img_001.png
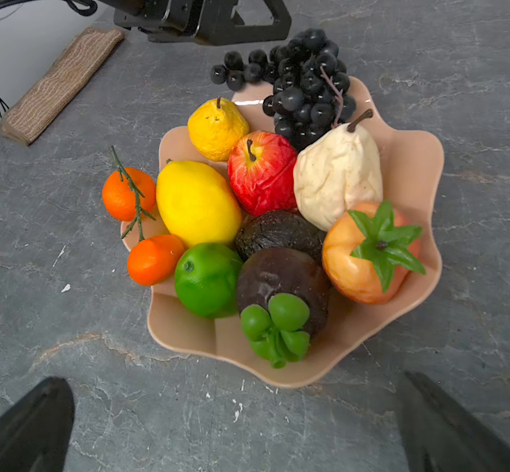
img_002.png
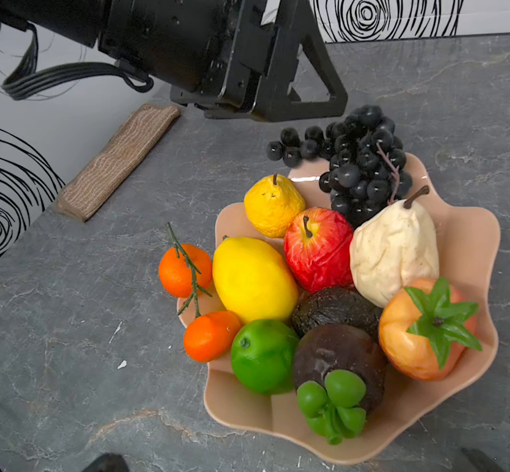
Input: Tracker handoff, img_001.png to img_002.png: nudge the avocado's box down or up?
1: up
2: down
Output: 2: down
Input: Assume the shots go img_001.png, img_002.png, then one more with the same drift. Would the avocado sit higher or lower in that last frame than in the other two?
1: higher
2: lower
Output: 2: lower
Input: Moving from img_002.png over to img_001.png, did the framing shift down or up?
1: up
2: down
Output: 2: down
